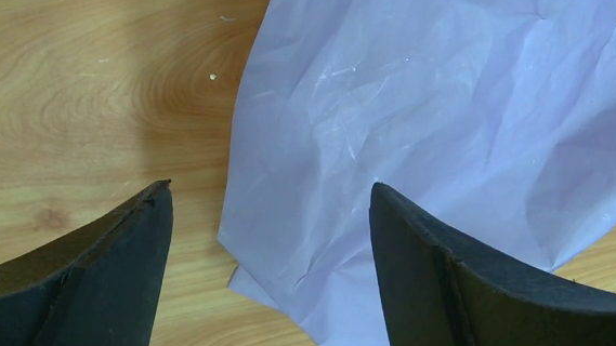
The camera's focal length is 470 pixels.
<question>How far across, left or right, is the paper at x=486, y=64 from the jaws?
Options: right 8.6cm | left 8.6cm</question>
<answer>right 8.6cm</answer>
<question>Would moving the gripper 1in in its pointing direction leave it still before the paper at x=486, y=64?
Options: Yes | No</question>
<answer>Yes</answer>
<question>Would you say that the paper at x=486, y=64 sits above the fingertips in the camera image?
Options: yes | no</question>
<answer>yes</answer>
